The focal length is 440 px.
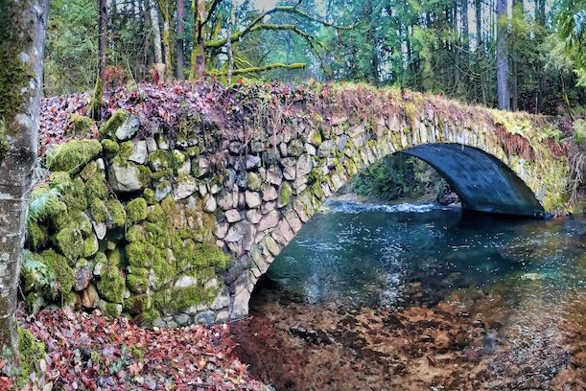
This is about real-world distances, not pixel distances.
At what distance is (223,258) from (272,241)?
73 centimetres

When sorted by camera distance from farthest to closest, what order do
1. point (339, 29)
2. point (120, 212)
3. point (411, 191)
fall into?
1. point (411, 191)
2. point (339, 29)
3. point (120, 212)

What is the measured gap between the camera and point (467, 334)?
4.84m

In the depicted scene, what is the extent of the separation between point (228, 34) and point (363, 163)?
3.00 m

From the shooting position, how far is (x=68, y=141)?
4.30 meters

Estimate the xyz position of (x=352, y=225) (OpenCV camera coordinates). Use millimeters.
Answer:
(1713, 869, 12416)

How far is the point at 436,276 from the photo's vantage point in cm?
711

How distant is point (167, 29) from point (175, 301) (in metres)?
5.50

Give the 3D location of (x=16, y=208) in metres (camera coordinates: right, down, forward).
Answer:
(-1.37, 0.07, 2.29)

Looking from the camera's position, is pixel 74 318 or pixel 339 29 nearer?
pixel 74 318

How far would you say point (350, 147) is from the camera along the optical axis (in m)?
6.71

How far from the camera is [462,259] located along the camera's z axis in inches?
319

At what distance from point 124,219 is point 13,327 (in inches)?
83.0

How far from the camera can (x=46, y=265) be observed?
11.8ft

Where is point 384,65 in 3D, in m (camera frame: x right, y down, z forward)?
(4.04, -5.73, 19.26)

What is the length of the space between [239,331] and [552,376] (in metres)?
3.19

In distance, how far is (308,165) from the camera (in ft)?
19.7

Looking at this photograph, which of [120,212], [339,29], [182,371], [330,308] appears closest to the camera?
[182,371]

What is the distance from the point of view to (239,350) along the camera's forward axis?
14.6 ft

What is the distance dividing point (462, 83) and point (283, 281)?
13141 millimetres

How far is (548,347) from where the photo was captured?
4.41m

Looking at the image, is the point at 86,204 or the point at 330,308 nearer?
the point at 86,204

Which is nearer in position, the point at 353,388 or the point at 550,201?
the point at 353,388
